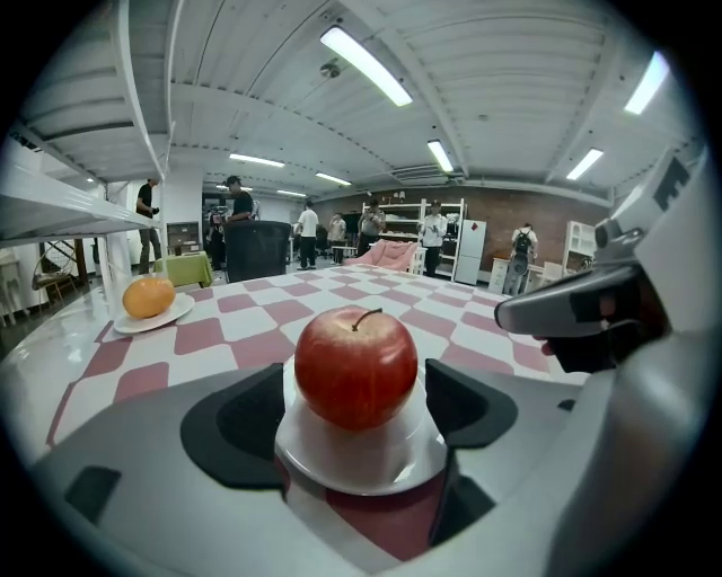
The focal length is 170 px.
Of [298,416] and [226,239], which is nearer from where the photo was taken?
[298,416]

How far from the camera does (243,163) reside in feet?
10.46

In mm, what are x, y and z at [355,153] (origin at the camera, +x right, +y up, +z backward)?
(-93, 3034, -3354)

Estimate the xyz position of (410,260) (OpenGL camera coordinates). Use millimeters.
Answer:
(611, 292, -2012)

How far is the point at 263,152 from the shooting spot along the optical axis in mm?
2939

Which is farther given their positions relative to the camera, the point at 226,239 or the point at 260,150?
the point at 260,150

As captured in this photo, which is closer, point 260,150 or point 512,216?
point 260,150

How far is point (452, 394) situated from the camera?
53mm

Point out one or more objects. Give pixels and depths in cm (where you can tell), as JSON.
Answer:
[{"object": "plate", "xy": [361, 463]}, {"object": "apple", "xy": [355, 370], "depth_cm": 7.4}]

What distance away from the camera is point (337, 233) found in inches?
173.81

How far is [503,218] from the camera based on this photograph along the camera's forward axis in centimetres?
343.3

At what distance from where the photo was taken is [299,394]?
111 millimetres

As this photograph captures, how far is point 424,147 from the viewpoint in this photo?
281.7 cm

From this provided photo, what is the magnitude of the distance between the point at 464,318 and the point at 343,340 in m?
0.27

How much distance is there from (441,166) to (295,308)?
4.09 m

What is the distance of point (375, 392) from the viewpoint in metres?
0.07

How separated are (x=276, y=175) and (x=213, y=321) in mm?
5756

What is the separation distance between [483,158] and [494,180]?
91.3cm
